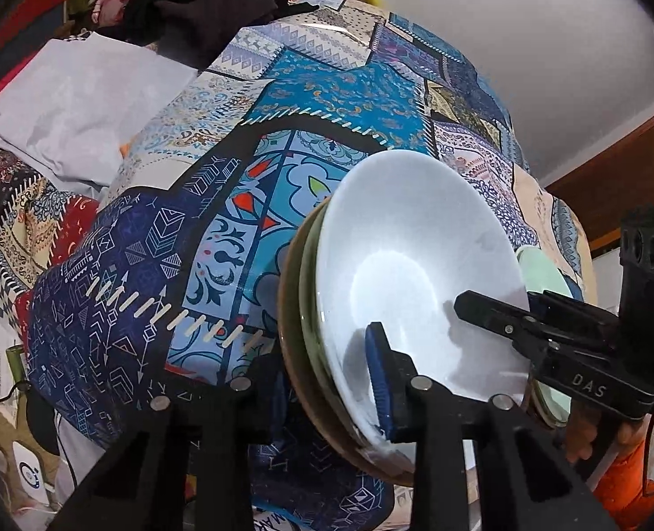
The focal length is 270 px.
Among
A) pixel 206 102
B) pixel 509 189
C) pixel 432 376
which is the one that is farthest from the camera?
pixel 509 189

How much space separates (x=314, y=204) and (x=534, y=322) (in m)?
0.15

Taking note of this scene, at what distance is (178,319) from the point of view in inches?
4.71

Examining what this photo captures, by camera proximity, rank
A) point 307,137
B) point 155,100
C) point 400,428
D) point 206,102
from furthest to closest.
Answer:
1. point 155,100
2. point 206,102
3. point 307,137
4. point 400,428

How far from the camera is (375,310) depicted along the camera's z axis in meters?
0.14

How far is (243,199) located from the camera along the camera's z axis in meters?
0.16

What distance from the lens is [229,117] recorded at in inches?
9.48

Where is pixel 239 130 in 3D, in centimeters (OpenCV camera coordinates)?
(-8.2, -12.5, 22.2)

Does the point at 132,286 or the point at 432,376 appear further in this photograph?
the point at 432,376

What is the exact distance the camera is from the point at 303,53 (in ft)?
1.18

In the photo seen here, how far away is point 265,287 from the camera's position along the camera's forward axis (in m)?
0.14

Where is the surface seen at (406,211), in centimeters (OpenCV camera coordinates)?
(4.3, -2.9, 14.1)

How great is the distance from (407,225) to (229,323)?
0.350ft

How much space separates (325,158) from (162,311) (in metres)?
0.15

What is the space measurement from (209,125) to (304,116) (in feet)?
0.31

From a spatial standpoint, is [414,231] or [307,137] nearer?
[414,231]

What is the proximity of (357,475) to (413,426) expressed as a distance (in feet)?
0.27

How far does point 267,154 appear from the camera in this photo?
18.9 cm

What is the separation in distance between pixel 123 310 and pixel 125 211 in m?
0.06

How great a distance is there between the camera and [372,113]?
26.3cm

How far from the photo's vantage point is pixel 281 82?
0.28 meters

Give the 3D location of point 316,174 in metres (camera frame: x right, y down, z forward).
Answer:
(-0.007, -0.062, 0.182)

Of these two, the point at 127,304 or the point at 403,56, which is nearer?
the point at 127,304
